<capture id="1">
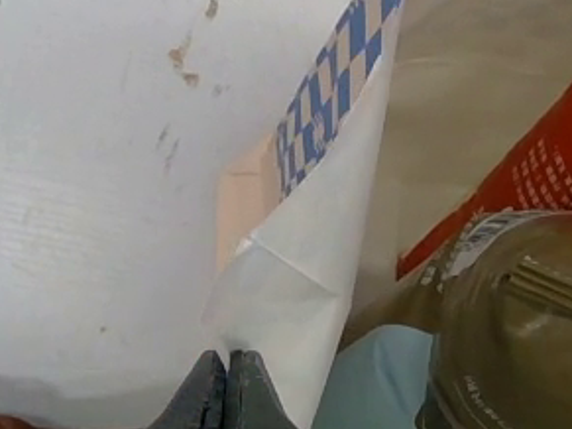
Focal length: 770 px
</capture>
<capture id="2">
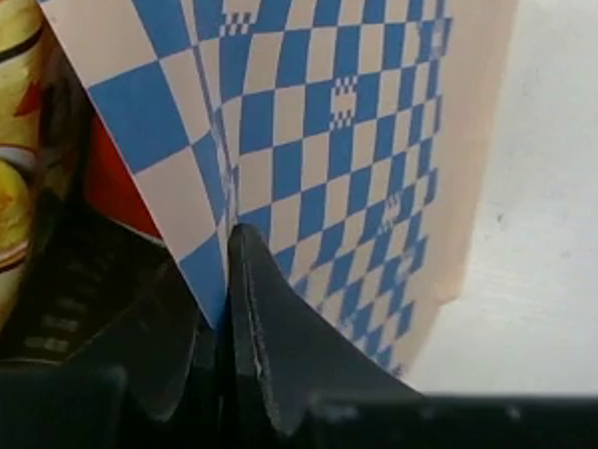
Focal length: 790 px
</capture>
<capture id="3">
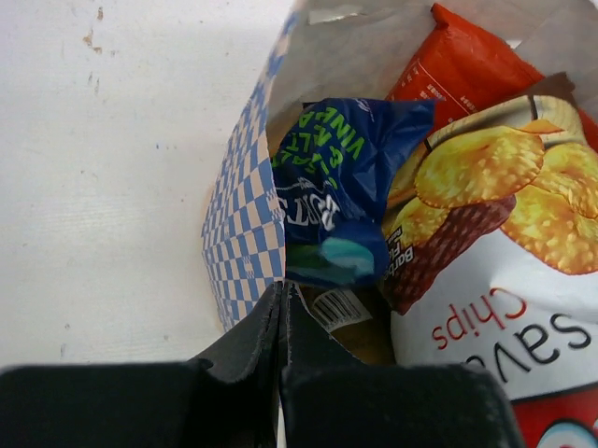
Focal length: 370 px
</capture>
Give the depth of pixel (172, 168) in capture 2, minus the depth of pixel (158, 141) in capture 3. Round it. -28 centimetres
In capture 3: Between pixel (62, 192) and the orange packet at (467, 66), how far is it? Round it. 38 centimetres
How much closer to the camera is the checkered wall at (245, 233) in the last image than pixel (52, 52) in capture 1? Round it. 19 centimetres
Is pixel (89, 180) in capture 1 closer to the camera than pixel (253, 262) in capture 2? no
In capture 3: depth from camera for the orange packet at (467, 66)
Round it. 23 centimetres
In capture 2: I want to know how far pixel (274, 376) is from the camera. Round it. 8 centimetres
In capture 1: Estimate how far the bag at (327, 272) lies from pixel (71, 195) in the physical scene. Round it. 25 centimetres
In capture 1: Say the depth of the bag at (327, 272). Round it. 15 centimetres
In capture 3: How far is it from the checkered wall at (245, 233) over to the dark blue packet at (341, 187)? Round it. 6 centimetres
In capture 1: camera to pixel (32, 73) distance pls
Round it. 38 centimetres
